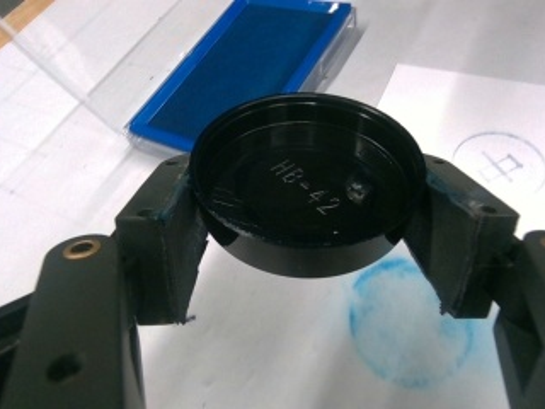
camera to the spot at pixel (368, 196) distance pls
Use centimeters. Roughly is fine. 8 cm.
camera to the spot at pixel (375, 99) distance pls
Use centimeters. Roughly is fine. 20 cm.
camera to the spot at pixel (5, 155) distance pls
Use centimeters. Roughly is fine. 26 cm.
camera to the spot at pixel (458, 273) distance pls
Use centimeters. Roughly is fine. 7 cm.
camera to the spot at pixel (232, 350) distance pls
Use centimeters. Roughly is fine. 15 cm.
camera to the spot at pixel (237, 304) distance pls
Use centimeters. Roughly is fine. 16 cm.
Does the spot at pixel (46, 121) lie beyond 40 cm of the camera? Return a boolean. False
